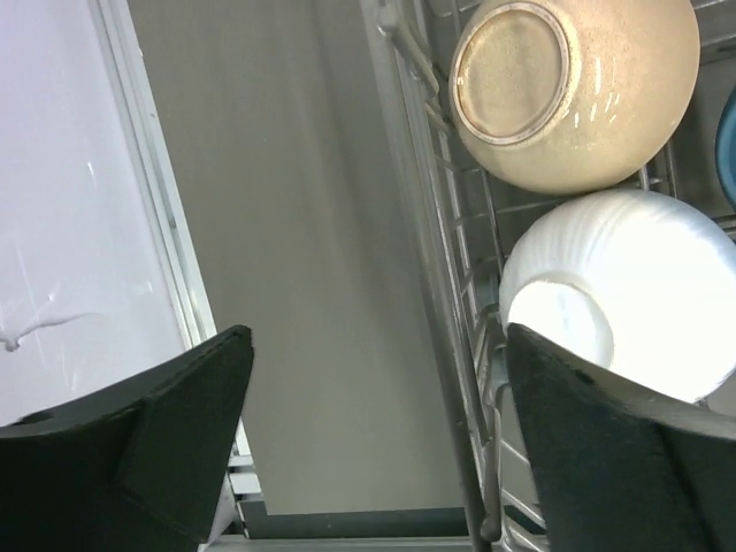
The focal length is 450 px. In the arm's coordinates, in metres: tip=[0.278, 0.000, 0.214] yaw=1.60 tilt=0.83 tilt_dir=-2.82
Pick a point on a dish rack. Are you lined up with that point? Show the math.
Dish rack: pixel (468, 217)
Where the gripper would land if lowered vertically: (460, 279)
Gap right in the picture ~ 0.006 m
Gap up in the picture ~ 0.046 m
Picture right, in the arm's axes = (cos(yaw), sin(yaw)) = (cos(1.60), sin(1.60)) = (-0.029, 1.000)
Picture up, in the arm's axes = (-sin(yaw), cos(yaw)) = (-1.000, -0.029)
Move = gap right * picture right + gap up * picture up = 0.006 * (-0.029, 1.000) + 0.046 * (-1.000, -0.029) = (-0.046, 0.005) m
Target = tip + move = (0.278, 0.000) + (-0.046, 0.005) = (0.232, 0.005) m
Length of the move = sqrt((-0.046)**2 + 0.005**2) = 0.046 m
Lined up (within 0.02 m)? 0.046 >= 0.02, so no
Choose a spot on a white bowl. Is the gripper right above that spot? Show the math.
White bowl: pixel (622, 275)
Where the gripper would land if lowered vertically: (460, 279)
Gap right in the picture ~ 0.085 m
Gap up in the picture ~ 0.016 m
Picture right, in the arm's axes = (cos(yaw), sin(yaw)) = (cos(1.60), sin(1.60)) = (-0.029, 1.000)
Picture up, in the arm's axes = (-sin(yaw), cos(yaw)) = (-1.000, -0.029)
Move = gap right * picture right + gap up * picture up = 0.085 * (-0.029, 1.000) + 0.016 * (-1.000, -0.029) = (-0.018, 0.085) m
Target = tip + move = (0.278, 0.000) + (-0.018, 0.085) = (0.260, 0.085) m
Length of the move = sqrt((-0.018)**2 + 0.085**2) = 0.087 m
Lined up (within 0.02 m)? 0.087 >= 0.02, so no
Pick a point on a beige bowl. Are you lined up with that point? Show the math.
Beige bowl: pixel (599, 81)
Where the gripper would land if lowered vertically: (460, 279)
Gap right in the picture ~ 0.077 m
Gap up in the picture ~ 0.104 m
Picture right, in the arm's axes = (cos(yaw), sin(yaw)) = (cos(1.60), sin(1.60)) = (-0.029, 1.000)
Picture up, in the arm's axes = (-sin(yaw), cos(yaw)) = (-1.000, -0.029)
Move = gap right * picture right + gap up * picture up = 0.077 * (-0.029, 1.000) + 0.104 * (-1.000, -0.029) = (-0.106, 0.074) m
Target = tip + move = (0.278, 0.000) + (-0.106, 0.074) = (0.172, 0.074) m
Length of the move = sqrt((-0.106)**2 + 0.074**2) = 0.129 m
Lined up (within 0.02 m)? 0.129 >= 0.02, so no
